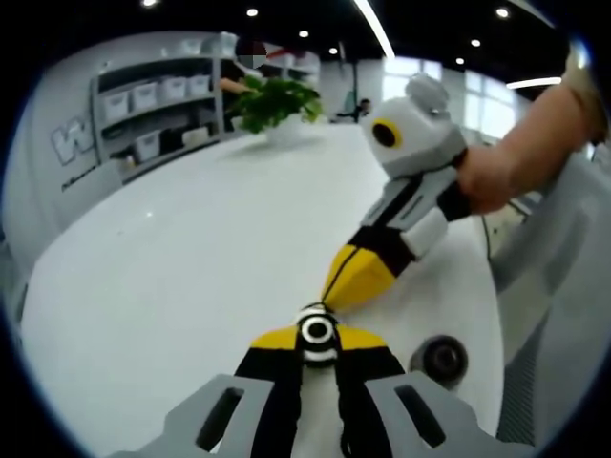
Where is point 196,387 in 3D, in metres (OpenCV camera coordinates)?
(-0.084, 0.111, 0.096)

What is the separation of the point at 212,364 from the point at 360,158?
21.76 inches

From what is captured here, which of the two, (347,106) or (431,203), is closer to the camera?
(431,203)

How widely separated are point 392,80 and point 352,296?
5.311 meters

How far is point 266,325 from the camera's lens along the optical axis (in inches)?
5.73

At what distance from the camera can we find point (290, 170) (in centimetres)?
45.4

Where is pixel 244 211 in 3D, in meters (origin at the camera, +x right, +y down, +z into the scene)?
(-0.105, -0.035, 0.300)

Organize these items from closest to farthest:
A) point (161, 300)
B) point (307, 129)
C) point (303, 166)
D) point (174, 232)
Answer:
point (161, 300) → point (174, 232) → point (303, 166) → point (307, 129)

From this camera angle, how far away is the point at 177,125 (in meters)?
1.886

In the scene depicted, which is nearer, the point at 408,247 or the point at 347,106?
the point at 408,247

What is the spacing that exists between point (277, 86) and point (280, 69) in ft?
9.751

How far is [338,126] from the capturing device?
4.322ft

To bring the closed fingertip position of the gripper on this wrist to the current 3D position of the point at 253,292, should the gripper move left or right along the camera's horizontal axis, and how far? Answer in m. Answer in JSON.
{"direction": "left", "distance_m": 0.058}

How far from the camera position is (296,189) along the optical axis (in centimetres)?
35.7

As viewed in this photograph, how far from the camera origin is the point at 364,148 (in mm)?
648

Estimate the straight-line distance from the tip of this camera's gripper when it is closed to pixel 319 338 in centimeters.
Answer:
1.1

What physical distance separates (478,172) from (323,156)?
47.5 centimetres

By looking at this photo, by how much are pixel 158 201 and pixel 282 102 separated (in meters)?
0.503

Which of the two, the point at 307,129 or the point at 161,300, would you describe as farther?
the point at 307,129

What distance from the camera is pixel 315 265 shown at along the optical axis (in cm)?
20.0

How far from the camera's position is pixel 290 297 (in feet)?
0.556

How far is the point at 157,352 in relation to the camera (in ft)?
0.368

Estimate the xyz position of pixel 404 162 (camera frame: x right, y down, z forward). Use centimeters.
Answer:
(7.6, -5.9, 14.9)

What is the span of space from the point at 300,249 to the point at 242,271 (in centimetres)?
6.7

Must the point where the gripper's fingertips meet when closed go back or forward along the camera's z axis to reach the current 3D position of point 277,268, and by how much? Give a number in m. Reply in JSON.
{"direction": "forward", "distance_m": 0.083}

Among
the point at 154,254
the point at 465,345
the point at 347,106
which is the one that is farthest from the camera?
the point at 347,106

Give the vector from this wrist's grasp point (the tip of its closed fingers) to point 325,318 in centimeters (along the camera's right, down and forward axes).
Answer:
(0.5, -0.1, 1.5)
